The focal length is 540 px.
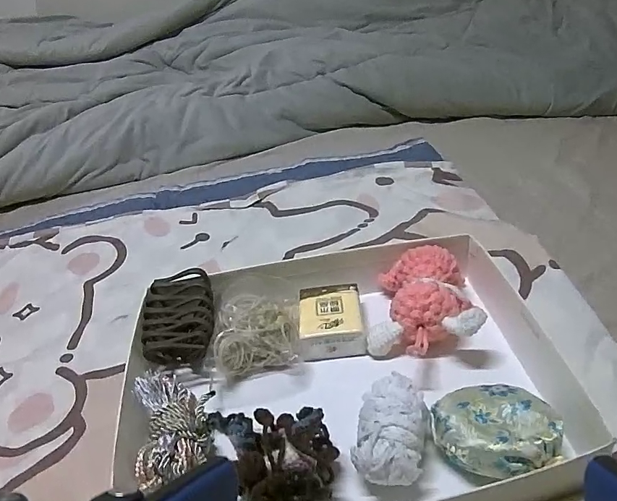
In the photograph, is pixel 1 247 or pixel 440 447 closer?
pixel 440 447

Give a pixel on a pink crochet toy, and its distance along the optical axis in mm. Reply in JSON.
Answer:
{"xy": [426, 300], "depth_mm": 423}

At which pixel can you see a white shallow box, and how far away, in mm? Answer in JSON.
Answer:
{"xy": [528, 345], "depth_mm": 399}

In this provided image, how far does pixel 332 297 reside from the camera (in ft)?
1.561

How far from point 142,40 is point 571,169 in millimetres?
898

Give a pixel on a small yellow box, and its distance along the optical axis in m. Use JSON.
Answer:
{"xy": [332, 322], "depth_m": 0.445}

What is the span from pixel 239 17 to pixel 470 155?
0.616m

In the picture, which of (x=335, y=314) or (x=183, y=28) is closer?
(x=335, y=314)

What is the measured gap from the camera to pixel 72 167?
822mm

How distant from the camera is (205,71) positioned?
3.180ft

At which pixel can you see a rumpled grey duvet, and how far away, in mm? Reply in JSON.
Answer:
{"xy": [260, 65], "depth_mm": 901}

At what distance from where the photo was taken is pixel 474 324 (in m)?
0.396

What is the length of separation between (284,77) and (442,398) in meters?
0.681

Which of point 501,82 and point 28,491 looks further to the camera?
point 501,82

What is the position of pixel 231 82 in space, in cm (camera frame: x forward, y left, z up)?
(89.2, 14.0, 28.8)

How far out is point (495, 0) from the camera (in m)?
1.082

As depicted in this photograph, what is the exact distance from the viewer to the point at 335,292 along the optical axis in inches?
18.95

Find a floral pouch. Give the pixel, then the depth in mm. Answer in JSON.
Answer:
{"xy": [496, 430], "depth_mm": 317}

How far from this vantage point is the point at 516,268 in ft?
1.628

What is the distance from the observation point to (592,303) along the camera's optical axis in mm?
491

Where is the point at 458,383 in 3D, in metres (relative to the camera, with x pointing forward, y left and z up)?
(0.404, -0.118, -0.105)

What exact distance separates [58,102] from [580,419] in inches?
36.63

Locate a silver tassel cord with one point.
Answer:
(169, 430)
